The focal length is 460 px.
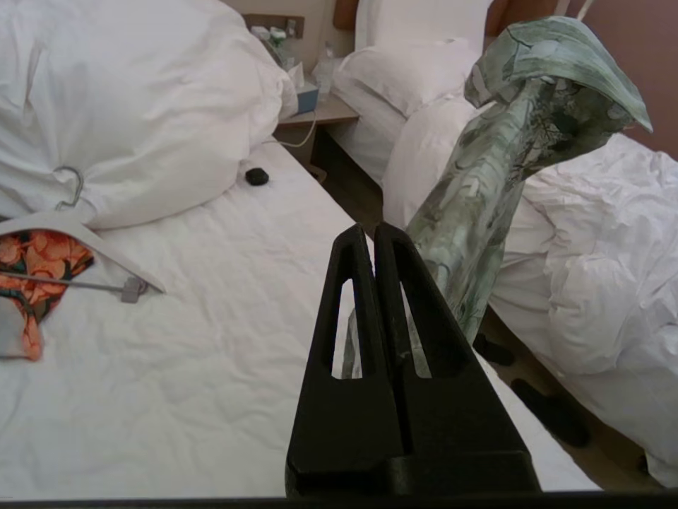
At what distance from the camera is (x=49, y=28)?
0.858 m

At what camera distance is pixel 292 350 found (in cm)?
81.7

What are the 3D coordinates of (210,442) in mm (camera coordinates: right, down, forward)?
(-194, 280, 667)

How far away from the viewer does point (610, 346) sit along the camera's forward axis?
3.583ft

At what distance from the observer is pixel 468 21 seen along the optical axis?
6.997ft

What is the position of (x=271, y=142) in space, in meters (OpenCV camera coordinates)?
(-0.210, -0.342, 1.394)

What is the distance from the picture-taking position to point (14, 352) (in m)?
0.697

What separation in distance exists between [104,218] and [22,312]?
242 millimetres

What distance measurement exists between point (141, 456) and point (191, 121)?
2.206 ft

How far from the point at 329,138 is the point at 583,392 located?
4.717ft

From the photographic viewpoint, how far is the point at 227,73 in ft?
3.608

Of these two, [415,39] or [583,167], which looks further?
[415,39]

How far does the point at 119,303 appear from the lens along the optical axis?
2.703 ft

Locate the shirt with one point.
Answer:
[499,162]

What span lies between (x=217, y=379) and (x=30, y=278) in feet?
1.291

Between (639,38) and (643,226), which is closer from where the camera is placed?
(643,226)

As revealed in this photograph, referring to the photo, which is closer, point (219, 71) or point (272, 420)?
point (272, 420)

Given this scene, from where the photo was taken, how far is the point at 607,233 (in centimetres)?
115.8
